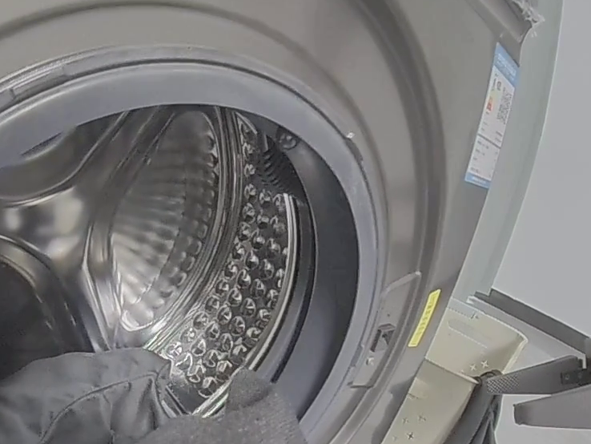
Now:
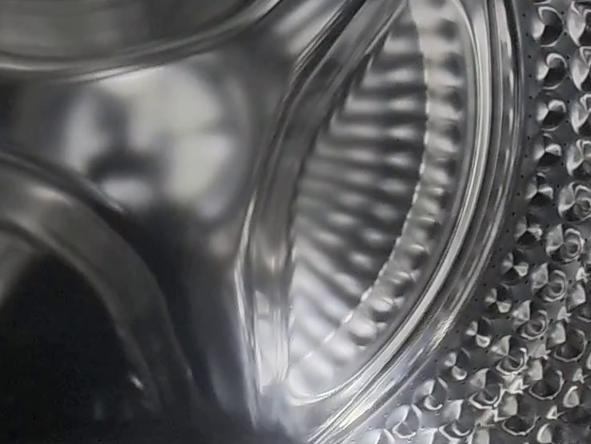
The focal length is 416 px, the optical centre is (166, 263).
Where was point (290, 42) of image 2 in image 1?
[96, 174]
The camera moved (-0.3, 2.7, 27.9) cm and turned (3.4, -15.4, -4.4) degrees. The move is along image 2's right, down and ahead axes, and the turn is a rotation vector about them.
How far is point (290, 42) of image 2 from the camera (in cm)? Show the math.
Same point in image 1: (96, 174)
Lens distortion: too large to triangulate
Estimated depth ≈ 16.6 cm
